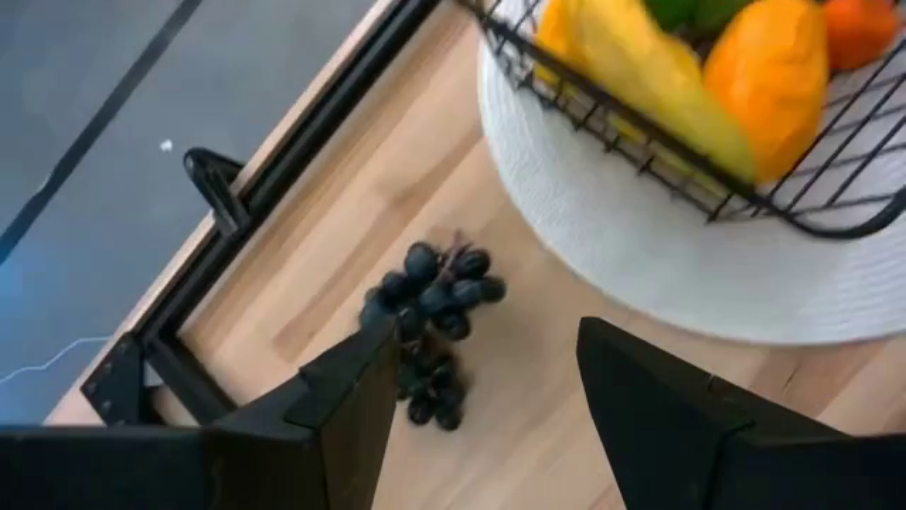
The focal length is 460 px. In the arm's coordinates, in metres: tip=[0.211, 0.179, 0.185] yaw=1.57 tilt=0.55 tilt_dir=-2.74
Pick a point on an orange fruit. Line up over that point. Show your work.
Orange fruit: at (867, 21)
Going straight down, the gripper lands at: (545, 333)
Offset right in the image ≈ 0.175 m
Offset up in the image ≈ 0.161 m
Image right, in the arm's axes = (cos(yaw), sin(yaw)) = (cos(1.57), sin(1.57)) = (0.001, 1.000)
Image up, in the arm's axes = (-sin(yaw), cos(yaw)) = (-1.000, 0.001)
Move = offset right * image right + offset up * image up = 0.175 * (0.001, 1.000) + 0.161 * (-1.000, 0.001) = (-0.161, 0.175) m
Goal = tip + move = (0.211, 0.179) + (-0.161, 0.175) = (0.050, 0.354) m
Distance to move = sqrt((-0.161)^2 + 0.175^2) = 0.238 m
Already lined up (within 0.02 m)? 0.238 >= 0.02, so no
